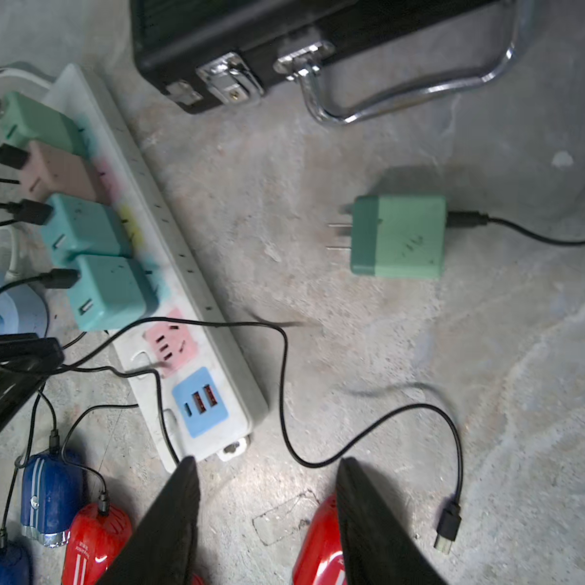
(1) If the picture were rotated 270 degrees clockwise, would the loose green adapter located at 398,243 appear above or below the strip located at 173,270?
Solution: above
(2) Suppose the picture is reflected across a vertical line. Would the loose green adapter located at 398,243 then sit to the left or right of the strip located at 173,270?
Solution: left
